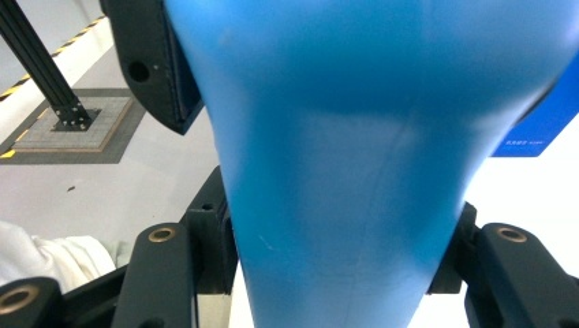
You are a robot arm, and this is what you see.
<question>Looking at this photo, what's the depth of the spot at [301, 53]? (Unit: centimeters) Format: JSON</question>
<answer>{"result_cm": 3.7}</answer>
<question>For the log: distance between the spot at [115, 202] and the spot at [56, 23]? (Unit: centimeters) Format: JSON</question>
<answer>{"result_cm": 99.5}</answer>
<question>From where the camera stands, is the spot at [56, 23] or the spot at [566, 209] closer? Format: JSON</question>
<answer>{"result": "spot at [566, 209]"}</answer>
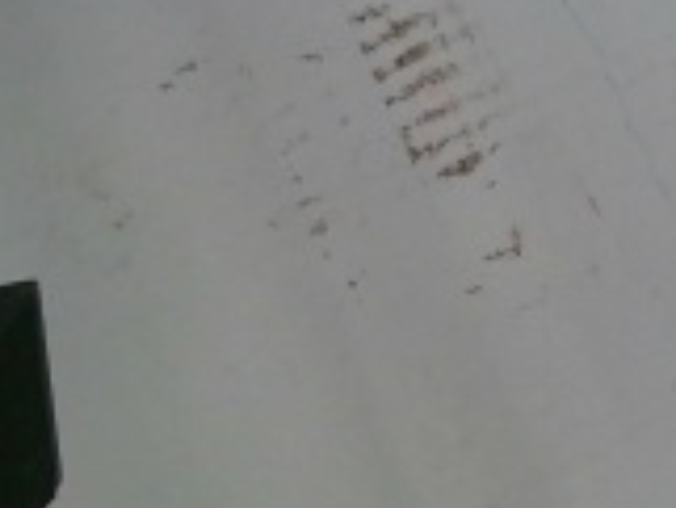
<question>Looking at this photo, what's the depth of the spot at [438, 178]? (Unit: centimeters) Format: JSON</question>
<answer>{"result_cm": 31.6}</answer>
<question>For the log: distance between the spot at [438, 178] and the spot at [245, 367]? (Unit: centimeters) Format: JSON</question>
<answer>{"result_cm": 9.2}</answer>
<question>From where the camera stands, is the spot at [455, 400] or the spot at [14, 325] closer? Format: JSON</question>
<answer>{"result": "spot at [14, 325]"}</answer>
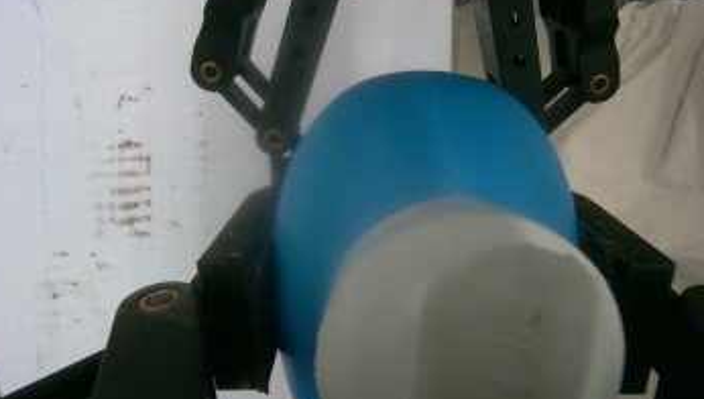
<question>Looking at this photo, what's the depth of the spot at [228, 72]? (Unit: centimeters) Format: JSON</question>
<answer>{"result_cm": 10.7}</answer>
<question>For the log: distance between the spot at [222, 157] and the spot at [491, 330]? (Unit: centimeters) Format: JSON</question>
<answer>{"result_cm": 30.4}</answer>
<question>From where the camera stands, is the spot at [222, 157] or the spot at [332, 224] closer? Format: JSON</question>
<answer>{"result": "spot at [332, 224]"}</answer>
